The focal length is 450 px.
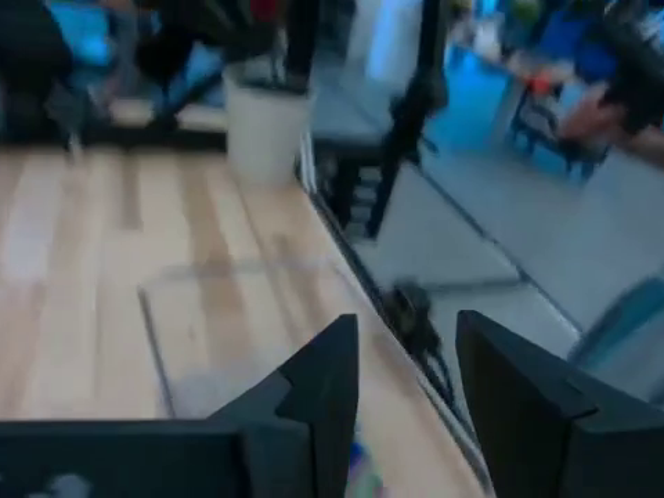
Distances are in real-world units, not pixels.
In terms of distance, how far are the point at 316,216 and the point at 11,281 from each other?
34.9 cm

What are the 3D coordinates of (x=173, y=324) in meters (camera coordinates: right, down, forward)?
(-0.147, 0.071, 0.430)

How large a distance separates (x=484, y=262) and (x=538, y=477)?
7.218 feet

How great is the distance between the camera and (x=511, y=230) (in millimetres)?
2416

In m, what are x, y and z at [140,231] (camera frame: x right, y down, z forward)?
(-0.219, -0.020, 0.531)

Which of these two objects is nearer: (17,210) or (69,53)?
(17,210)

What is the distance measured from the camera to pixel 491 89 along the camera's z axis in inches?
114.94

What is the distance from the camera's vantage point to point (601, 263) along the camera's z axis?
7.541 ft

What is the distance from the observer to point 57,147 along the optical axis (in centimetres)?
64.3

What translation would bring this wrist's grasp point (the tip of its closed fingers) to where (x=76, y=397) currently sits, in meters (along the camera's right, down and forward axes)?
(-0.213, 0.094, 0.246)

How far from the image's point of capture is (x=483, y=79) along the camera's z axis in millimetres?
2861

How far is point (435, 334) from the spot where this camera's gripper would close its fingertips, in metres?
0.349

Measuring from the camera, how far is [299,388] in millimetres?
67

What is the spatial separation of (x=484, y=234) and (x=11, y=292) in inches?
88.23

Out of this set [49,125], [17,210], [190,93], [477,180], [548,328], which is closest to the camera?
[17,210]

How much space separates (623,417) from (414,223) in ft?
7.462

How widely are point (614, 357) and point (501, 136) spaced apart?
2967 millimetres

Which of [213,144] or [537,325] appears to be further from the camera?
[537,325]

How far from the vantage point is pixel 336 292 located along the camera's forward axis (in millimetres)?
512

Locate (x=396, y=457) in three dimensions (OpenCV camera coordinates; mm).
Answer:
(53, 171, 361)

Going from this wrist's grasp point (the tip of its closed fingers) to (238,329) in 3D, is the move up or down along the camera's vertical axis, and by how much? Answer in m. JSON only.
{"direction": "down", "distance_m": 0.058}

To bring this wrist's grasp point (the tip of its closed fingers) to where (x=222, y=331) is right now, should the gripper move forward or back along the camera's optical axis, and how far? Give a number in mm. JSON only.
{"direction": "forward", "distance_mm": 326}

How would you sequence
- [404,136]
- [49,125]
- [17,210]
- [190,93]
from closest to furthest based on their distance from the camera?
[17,210], [49,125], [190,93], [404,136]

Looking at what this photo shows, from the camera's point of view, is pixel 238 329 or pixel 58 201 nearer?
pixel 238 329

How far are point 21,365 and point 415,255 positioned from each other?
1823 mm

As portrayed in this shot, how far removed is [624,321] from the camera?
502 mm

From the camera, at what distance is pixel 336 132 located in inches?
31.15
